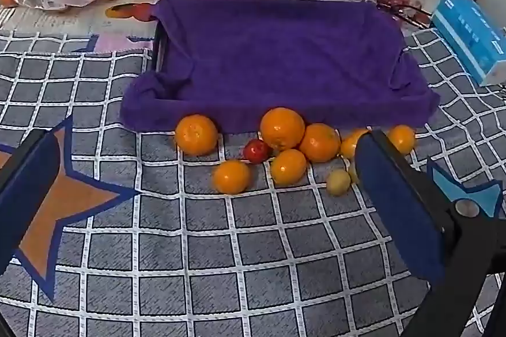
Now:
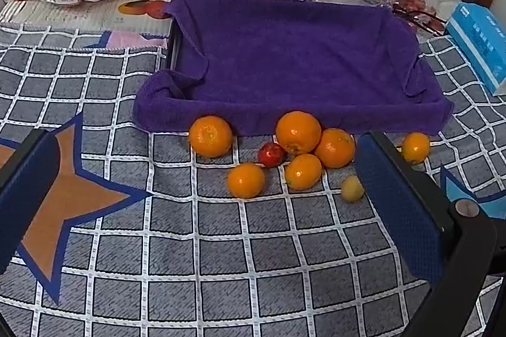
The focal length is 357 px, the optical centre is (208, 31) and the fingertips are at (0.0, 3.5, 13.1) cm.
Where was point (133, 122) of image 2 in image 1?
[121, 123]
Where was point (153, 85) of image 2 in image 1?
[139, 86]
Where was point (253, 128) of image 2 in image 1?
[238, 125]
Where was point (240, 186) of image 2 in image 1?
[226, 182]
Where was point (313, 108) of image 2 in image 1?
[298, 104]
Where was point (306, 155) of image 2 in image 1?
[290, 150]
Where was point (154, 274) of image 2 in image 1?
[144, 270]
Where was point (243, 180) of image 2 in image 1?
[229, 176]
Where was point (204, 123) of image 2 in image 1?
[189, 122]
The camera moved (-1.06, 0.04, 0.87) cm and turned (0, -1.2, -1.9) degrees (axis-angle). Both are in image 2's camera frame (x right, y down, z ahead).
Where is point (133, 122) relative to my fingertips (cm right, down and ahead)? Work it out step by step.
Same point in image 1: (121, 123)
Lens distortion: small
With the camera's turn undone = (121, 123) rotated by (0, 1.2, 1.9) degrees = (126, 120)
Parallax in x = 126 - 133 = -7 px, too small to triangulate
Estimated depth: about 34.3 cm
Right of the camera: about -7.5 cm
Down from the camera: about 9.1 cm
Offset = (right, down, depth) - fingertips = (-7.5, 9.1, 34.3) - (0.0, 3.5, 13.1) = (-7.5, 5.6, 21.2) cm
Would closing now pinch that exact spot? no
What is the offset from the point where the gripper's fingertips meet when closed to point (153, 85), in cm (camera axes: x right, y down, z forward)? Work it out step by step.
Same point in image 1: (139, 86)
Lens distortion: small
With the camera's turn undone = (139, 86) rotated by (0, 1.2, 1.9) degrees = (145, 84)
Parallax in x = 145 - 153 = -8 px, too small to triangulate
Estimated depth: about 34.5 cm
Right of the camera: about -5.5 cm
Down from the camera: about 5.3 cm
Offset = (right, down, depth) - fingertips = (-5.5, 5.3, 34.5) - (0.0, 3.5, 13.1) = (-5.5, 1.8, 21.4) cm
Would closing now pinch that exact spot? no
